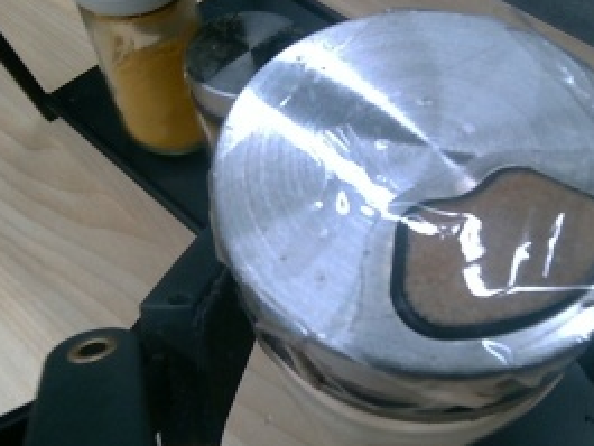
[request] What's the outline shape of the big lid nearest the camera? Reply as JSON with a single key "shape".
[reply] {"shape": "round"}
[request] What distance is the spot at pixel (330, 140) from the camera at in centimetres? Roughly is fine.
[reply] 8 cm
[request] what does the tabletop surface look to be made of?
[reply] light wood or wood-look laminate
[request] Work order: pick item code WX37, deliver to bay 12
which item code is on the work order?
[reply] WX37
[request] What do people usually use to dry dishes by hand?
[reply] a dish towel
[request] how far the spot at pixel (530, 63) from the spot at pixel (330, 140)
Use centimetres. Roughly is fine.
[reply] 4 cm
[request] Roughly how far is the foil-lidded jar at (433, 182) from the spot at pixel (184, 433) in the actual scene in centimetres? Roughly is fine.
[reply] 5 cm
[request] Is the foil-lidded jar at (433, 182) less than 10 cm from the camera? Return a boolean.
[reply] True
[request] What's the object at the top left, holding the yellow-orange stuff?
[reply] a clear jar of yellow-orange powder
